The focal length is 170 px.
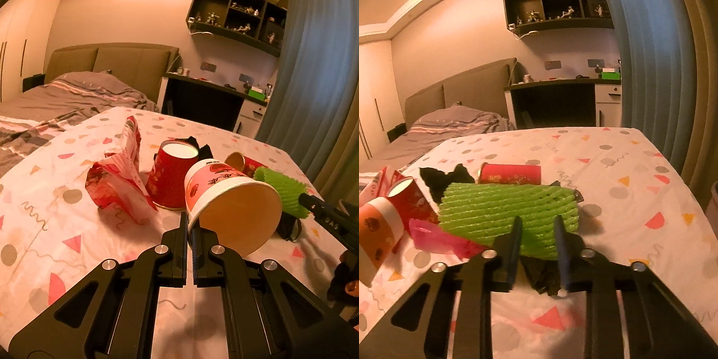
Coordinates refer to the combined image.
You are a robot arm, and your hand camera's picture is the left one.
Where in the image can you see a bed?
(40,110)

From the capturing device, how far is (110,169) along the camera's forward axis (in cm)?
16.2

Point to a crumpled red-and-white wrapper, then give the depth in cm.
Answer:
[120,177], 16.7 cm

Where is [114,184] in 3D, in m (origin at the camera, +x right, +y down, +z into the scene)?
(-0.073, 0.006, 0.180)

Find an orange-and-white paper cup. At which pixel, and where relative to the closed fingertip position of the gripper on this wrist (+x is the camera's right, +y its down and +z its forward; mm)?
(230, 201), offset (38, -12, 14)

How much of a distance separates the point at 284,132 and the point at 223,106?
665 millimetres

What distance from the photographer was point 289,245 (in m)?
0.221

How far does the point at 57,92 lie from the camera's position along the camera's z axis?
1126 millimetres

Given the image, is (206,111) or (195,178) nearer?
(195,178)

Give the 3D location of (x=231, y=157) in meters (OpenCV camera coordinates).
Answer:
(0.104, -0.045, 0.330)

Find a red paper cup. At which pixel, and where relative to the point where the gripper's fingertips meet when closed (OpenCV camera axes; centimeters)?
(172, 177), offset (-1.7, -3.5, 8.6)

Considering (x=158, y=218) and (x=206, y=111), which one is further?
(x=206, y=111)

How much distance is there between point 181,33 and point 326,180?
1916 millimetres

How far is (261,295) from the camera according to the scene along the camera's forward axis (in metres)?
0.056

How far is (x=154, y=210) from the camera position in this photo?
177 mm

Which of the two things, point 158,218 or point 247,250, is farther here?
point 158,218

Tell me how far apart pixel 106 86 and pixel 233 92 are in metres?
1.153

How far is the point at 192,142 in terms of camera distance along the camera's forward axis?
262 millimetres

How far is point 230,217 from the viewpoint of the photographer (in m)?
0.144

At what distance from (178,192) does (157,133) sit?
292 mm

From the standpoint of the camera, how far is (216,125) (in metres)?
1.514
